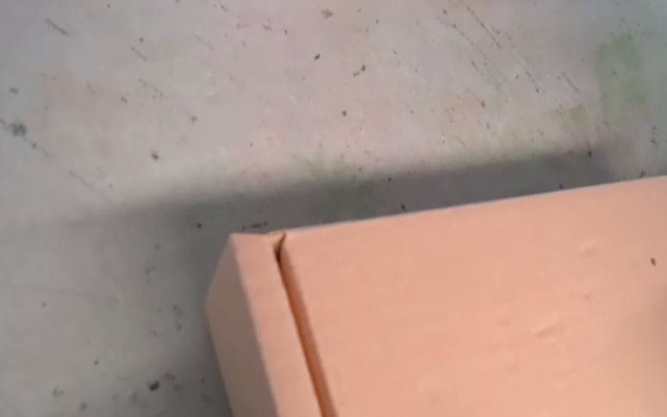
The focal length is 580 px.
Prompt: depth from camera for the spot at pixel (488, 146)
No need to be exact.
Response: 191 mm

Prompt: Report the depth value at the spot at pixel (480, 378). No need to be exact.
Response: 102 mm

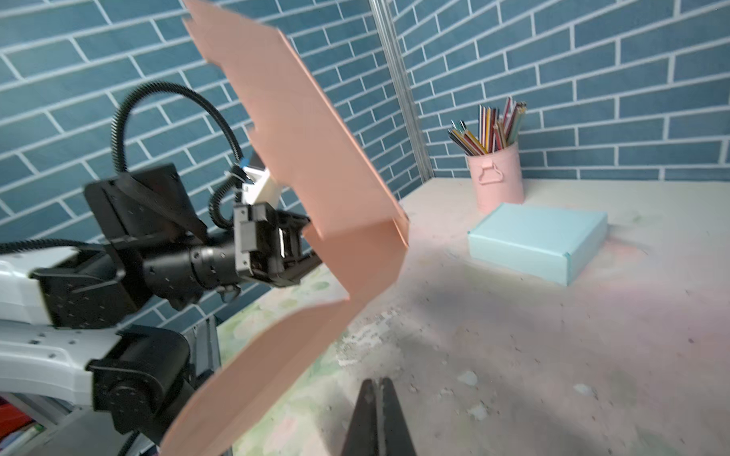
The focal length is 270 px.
Prompt: depth from camera for the spot at pixel (269, 187)
No need to be exact.
Response: 308 mm

Prompt: Report the depth value at the spot at pixel (376, 344). No need to be exact.
Response: 380 mm

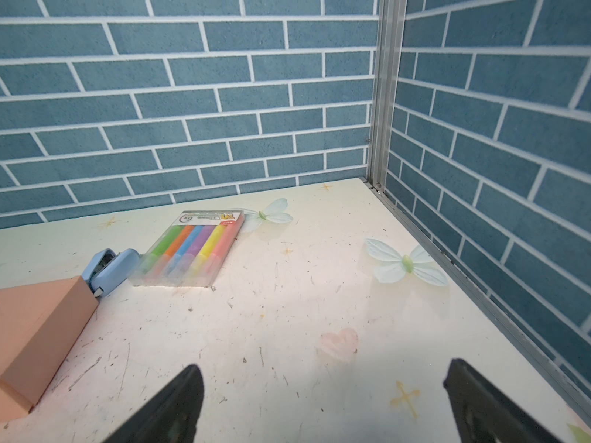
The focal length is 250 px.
Prompt: depth from camera for the spot at pixel (207, 305)
No need to be exact.
Response: 287 mm

Prompt: Report the depth value at the spot at pixel (115, 203). No need to be exact.
Response: 519 mm

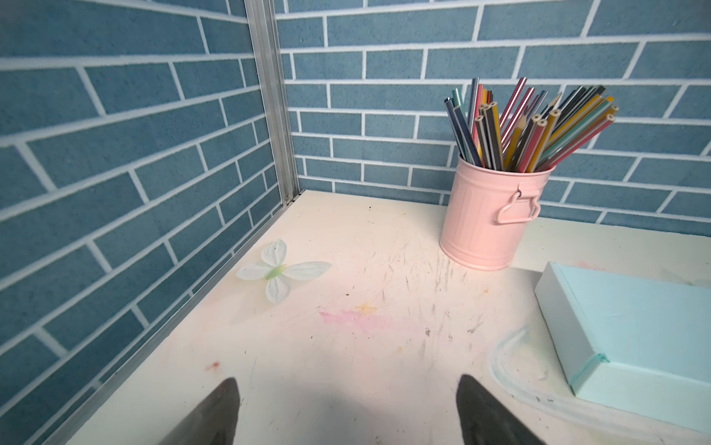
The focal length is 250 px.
Prompt: depth from camera for the spot at pixel (604, 41)
No need to be exact.
Response: 311 mm

Prompt: Report the depth value at the spot at pixel (490, 282). No need to be exact.
Response: 295 mm

